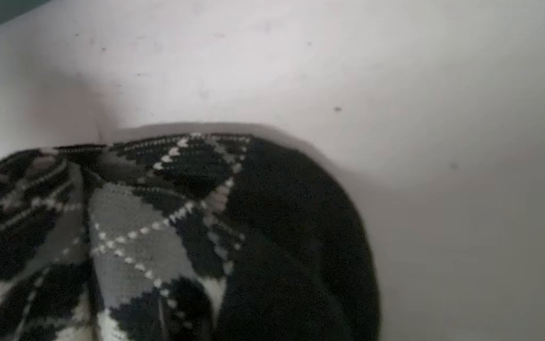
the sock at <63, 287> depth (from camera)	8.5 centimetres
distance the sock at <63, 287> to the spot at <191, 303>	3.4 centimetres
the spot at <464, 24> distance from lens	7.5 centimetres
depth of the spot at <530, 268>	7.7 centimetres
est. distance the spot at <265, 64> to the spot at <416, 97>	3.2 centimetres
